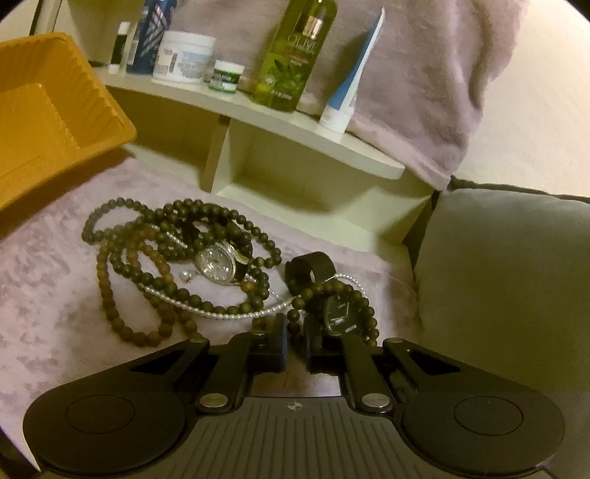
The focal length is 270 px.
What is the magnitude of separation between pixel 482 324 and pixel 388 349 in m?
0.11

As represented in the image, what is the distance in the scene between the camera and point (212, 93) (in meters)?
0.23

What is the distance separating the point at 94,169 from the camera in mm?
221

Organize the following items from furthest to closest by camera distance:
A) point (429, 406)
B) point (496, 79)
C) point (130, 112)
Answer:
point (130, 112) > point (496, 79) > point (429, 406)

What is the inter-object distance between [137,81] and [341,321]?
29.8cm

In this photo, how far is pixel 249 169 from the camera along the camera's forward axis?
0.33 m

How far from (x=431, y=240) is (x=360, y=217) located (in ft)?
0.35

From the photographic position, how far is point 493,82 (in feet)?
0.73

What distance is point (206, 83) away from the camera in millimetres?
261

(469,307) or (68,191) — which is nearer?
(469,307)

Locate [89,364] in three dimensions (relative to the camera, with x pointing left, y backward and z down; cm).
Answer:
(10.5, -10.3, 5.8)

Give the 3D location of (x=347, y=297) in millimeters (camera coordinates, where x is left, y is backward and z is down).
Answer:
(-35, -176, 29)

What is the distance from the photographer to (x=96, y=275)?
14.4 centimetres

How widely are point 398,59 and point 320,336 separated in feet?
0.91

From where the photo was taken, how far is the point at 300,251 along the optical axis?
0.798 feet

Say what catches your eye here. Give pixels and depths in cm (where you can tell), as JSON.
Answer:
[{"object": "pearl string", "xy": [231, 317]}, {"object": "brown bead strand", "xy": [295, 317]}, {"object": "crystal-faced watch", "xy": [217, 267], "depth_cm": 17.5}, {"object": "mauve towel", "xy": [44, 265]}, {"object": "black-dial watch", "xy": [341, 315], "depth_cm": 17.3}]

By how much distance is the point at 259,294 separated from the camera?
0.585 ft

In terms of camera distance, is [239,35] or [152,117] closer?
[239,35]
